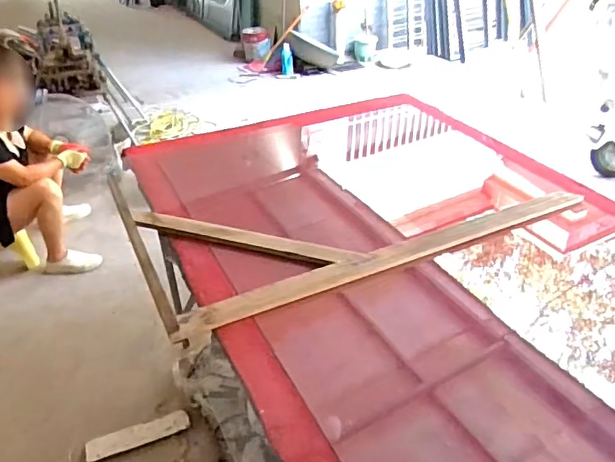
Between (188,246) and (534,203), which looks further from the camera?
(534,203)

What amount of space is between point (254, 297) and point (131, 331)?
4.613 feet

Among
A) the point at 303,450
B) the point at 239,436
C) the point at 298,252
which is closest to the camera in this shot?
the point at 303,450

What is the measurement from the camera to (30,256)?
7.933ft

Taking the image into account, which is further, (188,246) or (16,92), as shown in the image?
(16,92)

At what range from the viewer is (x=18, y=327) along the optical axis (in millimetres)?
2221

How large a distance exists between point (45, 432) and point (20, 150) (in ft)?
4.09

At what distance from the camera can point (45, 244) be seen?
243.4cm

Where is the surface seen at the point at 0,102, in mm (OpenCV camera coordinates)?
(-1322, -550, 2210)

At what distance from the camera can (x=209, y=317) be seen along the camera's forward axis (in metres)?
1.07

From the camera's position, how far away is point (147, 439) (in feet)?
5.61

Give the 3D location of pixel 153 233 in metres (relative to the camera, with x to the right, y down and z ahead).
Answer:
(-0.542, 0.008, 1.806)

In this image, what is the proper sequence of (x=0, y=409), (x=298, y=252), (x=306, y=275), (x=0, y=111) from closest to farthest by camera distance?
(x=306, y=275) → (x=298, y=252) → (x=0, y=409) → (x=0, y=111)

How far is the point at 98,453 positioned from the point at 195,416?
320 millimetres

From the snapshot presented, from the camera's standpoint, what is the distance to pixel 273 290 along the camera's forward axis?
112.4cm

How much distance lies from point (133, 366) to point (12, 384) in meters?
0.40

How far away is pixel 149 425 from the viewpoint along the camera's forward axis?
1737mm

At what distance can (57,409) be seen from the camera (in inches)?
68.93

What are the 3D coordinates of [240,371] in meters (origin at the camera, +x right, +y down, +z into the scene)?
(-0.128, 0.268, 0.980)

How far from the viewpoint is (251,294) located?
1103 mm

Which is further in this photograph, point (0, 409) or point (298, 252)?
point (0, 409)

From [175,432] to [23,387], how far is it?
554 mm

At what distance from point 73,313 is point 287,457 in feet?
6.00
